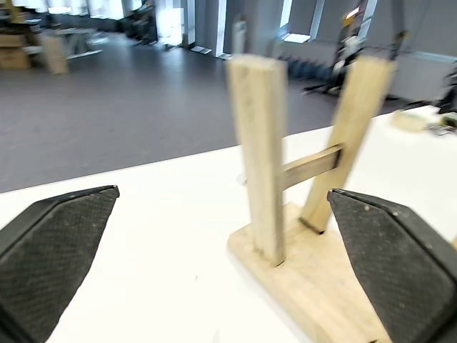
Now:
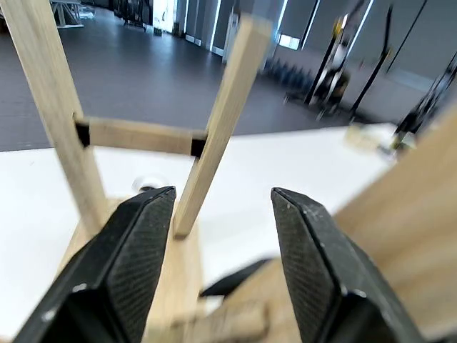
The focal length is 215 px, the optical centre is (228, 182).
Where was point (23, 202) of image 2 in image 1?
[168, 205]
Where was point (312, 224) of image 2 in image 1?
on the gripper
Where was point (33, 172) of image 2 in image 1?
[160, 183]
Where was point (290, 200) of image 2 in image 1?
on the gripper
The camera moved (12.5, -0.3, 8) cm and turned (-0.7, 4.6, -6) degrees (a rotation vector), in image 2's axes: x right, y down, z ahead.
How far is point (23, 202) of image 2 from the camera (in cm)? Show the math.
Match in image 1: (168, 205)
Lens distortion: small
Corrected for the turn = (168, 205) rotated by (0.7, -4.6, 6) degrees = (147, 195)
Parallax in x = 147 - 23 = 124 px
Pixels from centre = 147 - 228 = -81 px
Depth = (focal length * move right - pixels from centre * move ahead) / parallax = (215 * 12.5 - (-81) * 8) / 124 = (2687.5 - (-648)) / 124 = 3335.5 / 124 = 26.9 cm
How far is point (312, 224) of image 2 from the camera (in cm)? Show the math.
Match in image 1: it moves with the camera, so can't triangulate
Depth ~ 6.4 cm
